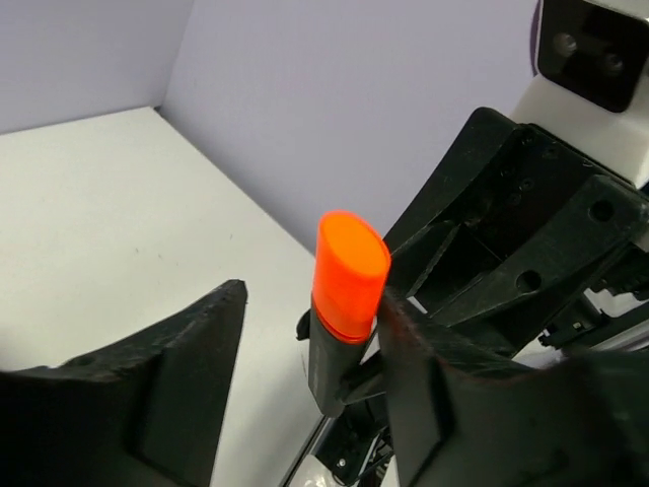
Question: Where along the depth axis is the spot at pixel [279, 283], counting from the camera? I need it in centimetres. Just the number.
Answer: 76.2

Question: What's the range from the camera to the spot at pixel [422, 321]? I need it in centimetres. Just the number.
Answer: 10.3

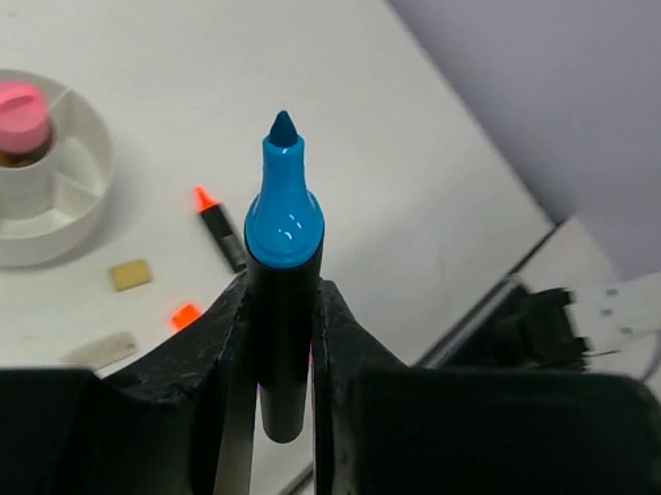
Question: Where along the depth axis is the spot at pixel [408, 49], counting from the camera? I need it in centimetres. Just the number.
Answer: 79.5

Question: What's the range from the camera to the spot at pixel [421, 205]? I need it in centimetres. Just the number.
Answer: 68.8

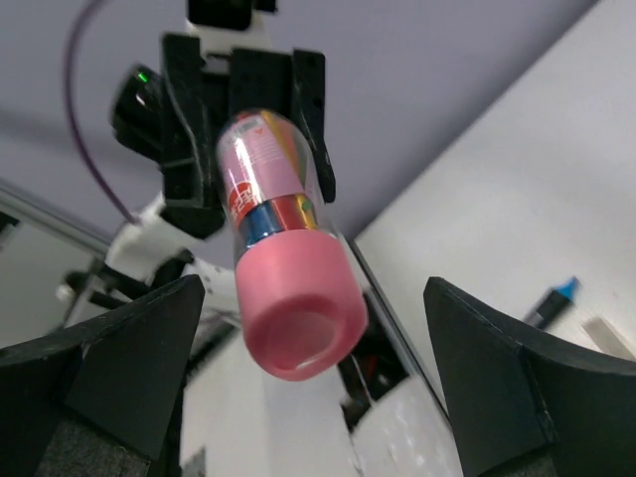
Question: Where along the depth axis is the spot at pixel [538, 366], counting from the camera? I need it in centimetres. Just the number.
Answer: 7.0

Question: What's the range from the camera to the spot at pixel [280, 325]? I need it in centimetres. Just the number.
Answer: 11.7

